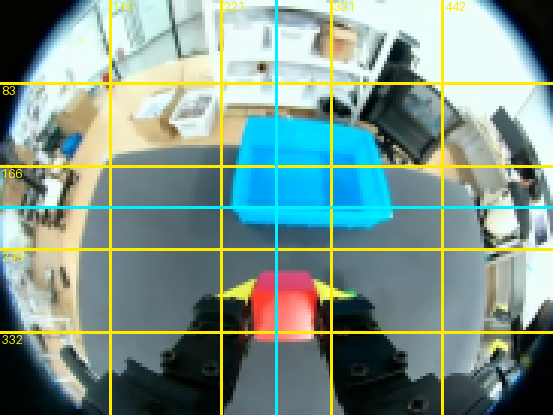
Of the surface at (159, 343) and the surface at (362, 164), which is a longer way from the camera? the surface at (362, 164)
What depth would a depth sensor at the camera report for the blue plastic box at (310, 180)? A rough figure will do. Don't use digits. thirteen inches
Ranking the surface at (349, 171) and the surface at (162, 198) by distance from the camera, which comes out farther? the surface at (349, 171)
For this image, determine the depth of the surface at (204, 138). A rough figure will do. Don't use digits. forty-eight inches
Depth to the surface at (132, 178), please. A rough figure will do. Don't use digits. eleven inches
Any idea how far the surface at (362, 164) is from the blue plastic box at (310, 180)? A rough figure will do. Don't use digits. four inches
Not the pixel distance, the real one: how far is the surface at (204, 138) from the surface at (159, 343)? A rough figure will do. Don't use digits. fifty-four inches
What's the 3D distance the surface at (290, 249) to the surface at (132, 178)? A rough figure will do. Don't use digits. fourteen inches
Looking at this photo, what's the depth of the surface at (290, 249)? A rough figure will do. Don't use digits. eleven inches
